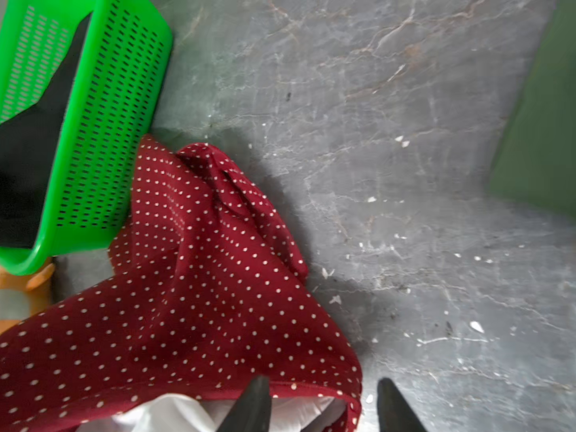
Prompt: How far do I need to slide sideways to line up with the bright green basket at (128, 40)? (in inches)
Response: left by 8.9 inches

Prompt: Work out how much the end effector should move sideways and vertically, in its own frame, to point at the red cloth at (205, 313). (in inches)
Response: left by 4.2 inches, down by 2.9 inches

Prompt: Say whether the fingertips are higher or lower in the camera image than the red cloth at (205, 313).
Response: lower

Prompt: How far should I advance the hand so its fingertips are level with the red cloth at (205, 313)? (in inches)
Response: about 4.6 inches

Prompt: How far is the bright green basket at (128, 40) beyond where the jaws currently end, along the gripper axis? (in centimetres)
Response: about 29.9 centimetres

